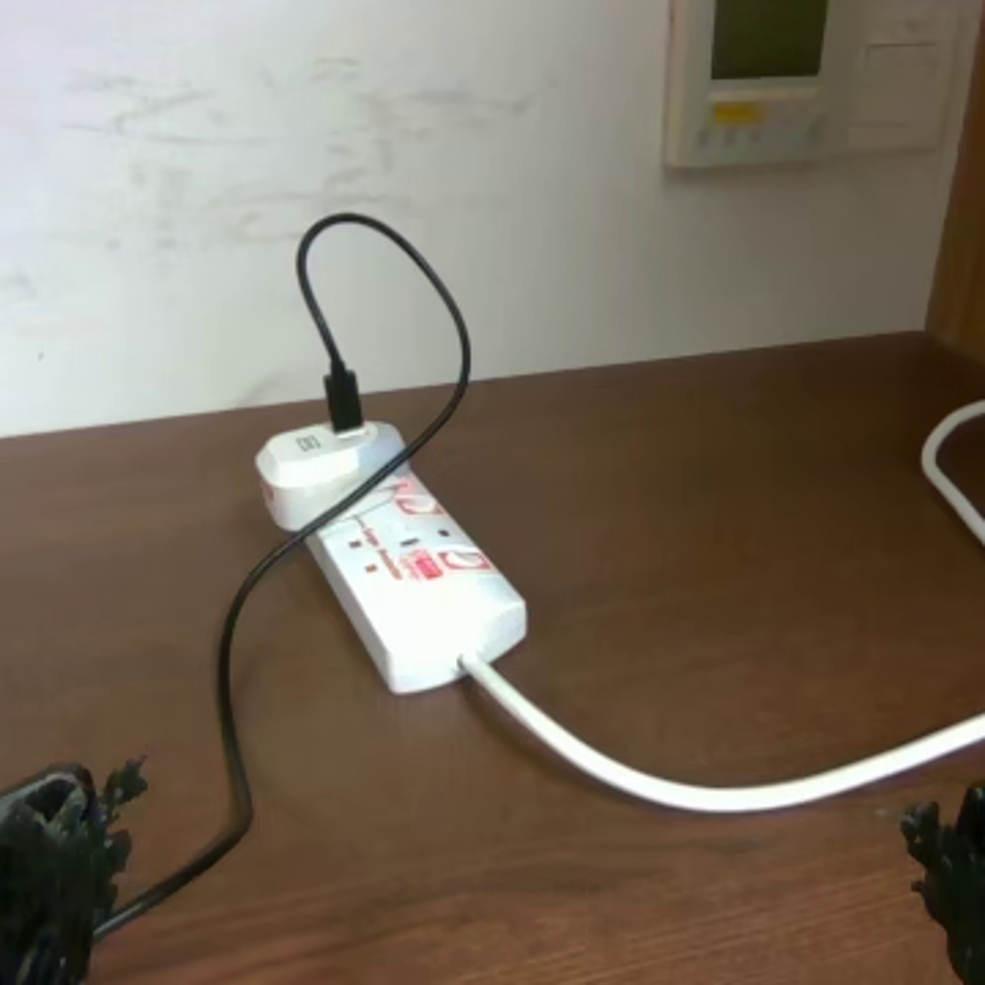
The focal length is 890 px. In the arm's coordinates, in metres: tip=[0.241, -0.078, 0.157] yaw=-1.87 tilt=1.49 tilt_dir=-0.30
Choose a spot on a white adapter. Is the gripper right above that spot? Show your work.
White adapter: at (428, 600)
Going straight down, the gripper lands: below the image
Error right in the image ~ -0.048 m
Error up in the image ~ 0.235 m
Image right, in the arm's axes = (cos(yaw), sin(yaw)) = (cos(-1.87), sin(-1.87)) = (-0.295, -0.956)
Image up, in the arm's axes = (-sin(yaw), cos(yaw)) = (0.956, -0.295)
Move = error right * image right + error up * image up = -0.048 * (-0.295, -0.956) + 0.235 * (0.956, -0.295) = (0.239, -0.023) m
Target = tip + move = (0.241, -0.078) + (0.239, -0.023) = (0.480, -0.101) m
Distance to move = sqrt(0.239**2 + (-0.023)**2) = 0.240 m
Lined up (within 0.02 m)? 0.240 >= 0.02, so no
